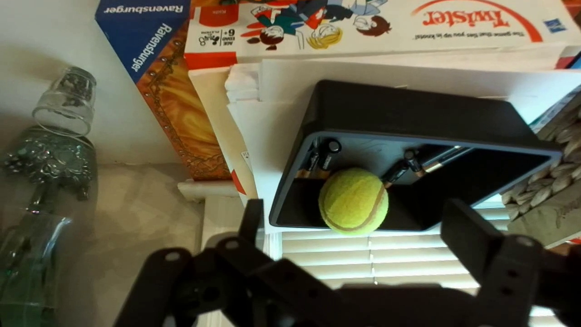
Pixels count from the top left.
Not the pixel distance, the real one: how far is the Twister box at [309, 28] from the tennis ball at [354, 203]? 145 millimeters
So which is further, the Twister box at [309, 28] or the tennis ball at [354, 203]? The tennis ball
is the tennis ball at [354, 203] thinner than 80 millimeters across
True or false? True
